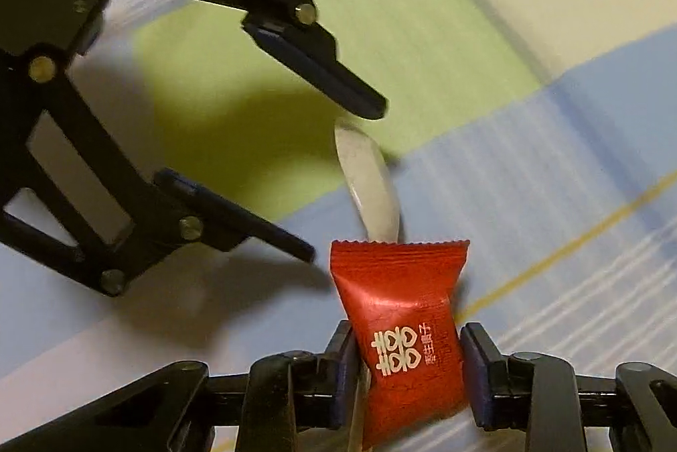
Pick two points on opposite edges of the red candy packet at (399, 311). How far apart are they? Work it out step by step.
Real size ≈ 5.3 cm
Edges: (399, 244), (400, 431)
Apparent size = sqrt((400 - 399)^2 + (431 - 244)^2) = 187 px
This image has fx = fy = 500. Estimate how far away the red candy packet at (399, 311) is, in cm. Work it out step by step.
Distance = focal length * real size / apparent size = 500 * 5.3 / 187 = 14.2 cm
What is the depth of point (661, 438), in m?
0.063
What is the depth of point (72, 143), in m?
0.107
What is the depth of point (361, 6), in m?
0.233
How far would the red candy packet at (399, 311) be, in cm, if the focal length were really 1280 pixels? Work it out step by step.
Distance = focal length * real size / apparent size = 1280 * 5.3 / 187 = 36.3 cm
